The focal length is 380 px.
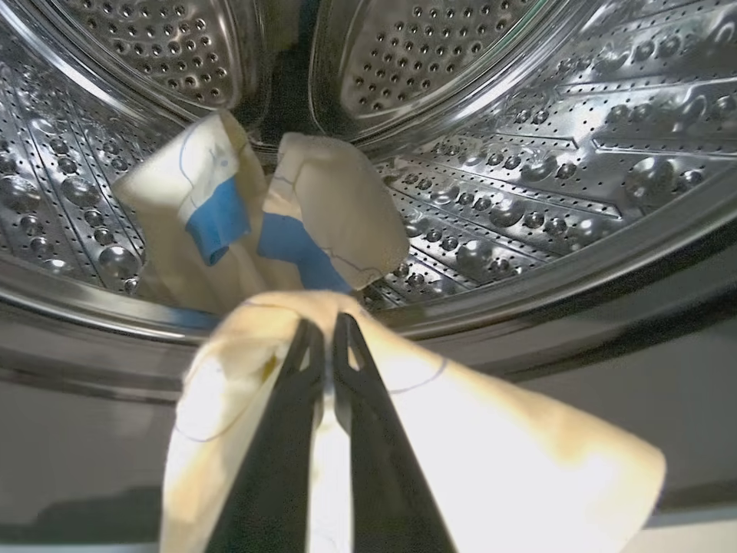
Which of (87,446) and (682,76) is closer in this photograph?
(87,446)

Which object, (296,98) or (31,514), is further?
(296,98)

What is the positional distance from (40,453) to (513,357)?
167mm

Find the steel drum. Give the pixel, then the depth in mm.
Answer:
(531, 153), 250 mm

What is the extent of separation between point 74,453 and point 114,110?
0.245 metres

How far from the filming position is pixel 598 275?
0.135 m

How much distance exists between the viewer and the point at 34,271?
5.72 inches

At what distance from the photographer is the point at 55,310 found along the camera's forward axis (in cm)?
14.3

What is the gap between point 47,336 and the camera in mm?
135

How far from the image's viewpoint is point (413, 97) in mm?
313

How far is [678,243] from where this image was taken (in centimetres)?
12.1

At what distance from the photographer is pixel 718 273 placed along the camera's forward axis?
0.110 meters

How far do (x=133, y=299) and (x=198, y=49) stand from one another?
0.669 ft

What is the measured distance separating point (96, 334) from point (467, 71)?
12.23 inches

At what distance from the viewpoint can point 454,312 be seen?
16.3 centimetres

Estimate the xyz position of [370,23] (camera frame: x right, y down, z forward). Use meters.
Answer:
(0.001, -0.189, 0.273)

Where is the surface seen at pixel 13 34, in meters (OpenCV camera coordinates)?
(-0.233, -0.161, 0.207)

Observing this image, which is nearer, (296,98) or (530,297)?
(530,297)
